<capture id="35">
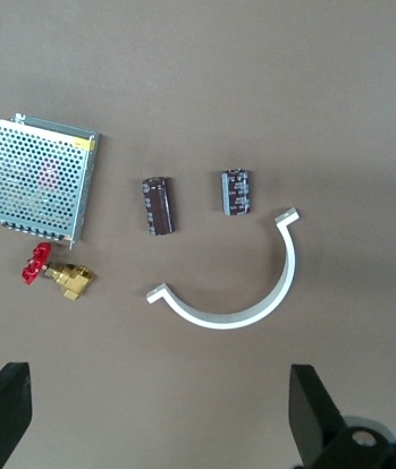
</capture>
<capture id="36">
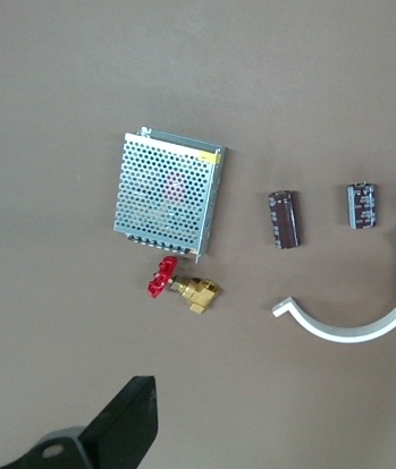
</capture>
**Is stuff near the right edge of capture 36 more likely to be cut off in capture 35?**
No.

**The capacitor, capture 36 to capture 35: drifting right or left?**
Left.

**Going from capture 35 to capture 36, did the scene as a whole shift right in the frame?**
Yes.

